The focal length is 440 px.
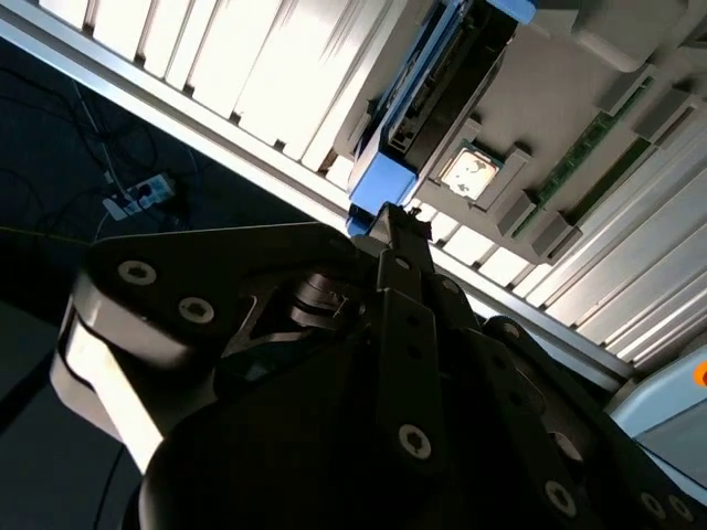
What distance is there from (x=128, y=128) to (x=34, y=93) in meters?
0.254

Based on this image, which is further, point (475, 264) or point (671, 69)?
point (475, 264)

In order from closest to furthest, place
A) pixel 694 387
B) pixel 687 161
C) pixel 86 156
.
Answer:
pixel 687 161
pixel 694 387
pixel 86 156

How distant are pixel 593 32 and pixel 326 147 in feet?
0.697

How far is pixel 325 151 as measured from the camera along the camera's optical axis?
34.8 cm

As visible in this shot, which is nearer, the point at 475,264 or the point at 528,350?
the point at 528,350

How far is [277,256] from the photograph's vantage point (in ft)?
0.331

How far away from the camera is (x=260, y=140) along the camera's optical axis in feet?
1.144

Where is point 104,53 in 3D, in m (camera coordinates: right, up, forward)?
(-0.184, 0.156, 0.321)

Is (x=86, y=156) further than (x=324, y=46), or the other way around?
(x=86, y=156)

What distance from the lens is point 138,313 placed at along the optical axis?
6.9cm

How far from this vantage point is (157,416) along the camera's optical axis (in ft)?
0.221

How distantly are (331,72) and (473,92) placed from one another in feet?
0.568

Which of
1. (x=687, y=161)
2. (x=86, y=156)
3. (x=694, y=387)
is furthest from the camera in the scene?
(x=86, y=156)

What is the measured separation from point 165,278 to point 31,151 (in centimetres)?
150.4

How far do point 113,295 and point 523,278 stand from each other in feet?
1.240

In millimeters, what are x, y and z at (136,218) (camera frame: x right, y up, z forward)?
(-652, 136, 1316)

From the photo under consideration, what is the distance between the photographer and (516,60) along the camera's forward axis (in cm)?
29.6

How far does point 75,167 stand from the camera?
1.259 m

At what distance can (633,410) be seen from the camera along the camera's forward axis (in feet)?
1.358

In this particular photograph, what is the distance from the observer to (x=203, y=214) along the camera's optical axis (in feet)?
4.274

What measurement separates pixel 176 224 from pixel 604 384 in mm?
1196

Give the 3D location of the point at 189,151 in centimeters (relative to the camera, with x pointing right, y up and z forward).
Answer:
(-45.1, 30.9, 121.1)
